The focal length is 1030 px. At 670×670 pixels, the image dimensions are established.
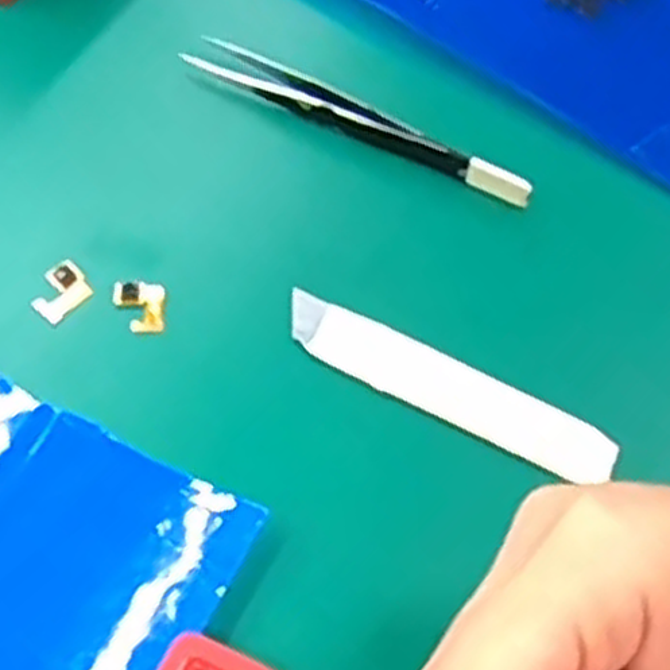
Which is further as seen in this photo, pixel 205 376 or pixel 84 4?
pixel 84 4

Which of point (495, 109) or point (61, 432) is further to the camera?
point (495, 109)

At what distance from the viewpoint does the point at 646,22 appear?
0.384m

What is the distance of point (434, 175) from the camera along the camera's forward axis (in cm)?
34.3

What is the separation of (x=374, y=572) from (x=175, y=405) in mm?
74

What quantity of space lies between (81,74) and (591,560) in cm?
27.5

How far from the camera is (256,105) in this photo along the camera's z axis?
0.356 meters

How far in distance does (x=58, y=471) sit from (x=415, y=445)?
10.0 cm

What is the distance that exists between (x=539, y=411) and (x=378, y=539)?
0.061 metres

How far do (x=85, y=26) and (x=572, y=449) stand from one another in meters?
0.238

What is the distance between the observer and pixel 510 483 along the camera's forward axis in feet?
0.947

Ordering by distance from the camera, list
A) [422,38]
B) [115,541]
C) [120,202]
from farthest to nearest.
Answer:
[422,38] → [120,202] → [115,541]

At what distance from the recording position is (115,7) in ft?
1.292

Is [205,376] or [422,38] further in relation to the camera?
[422,38]

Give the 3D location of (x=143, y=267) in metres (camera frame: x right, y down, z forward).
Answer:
(-0.059, -0.021, 0.320)

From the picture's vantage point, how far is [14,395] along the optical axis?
0.295 meters

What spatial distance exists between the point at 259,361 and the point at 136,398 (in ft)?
0.121

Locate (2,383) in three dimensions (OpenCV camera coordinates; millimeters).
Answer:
(-96, 14, 297)

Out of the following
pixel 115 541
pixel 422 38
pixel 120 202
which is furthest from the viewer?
pixel 422 38

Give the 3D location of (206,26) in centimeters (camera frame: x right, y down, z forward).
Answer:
(-4.8, -11.5, 38.6)

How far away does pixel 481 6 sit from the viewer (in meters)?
0.391

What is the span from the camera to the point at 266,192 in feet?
1.108

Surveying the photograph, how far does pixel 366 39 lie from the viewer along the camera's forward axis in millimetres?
381
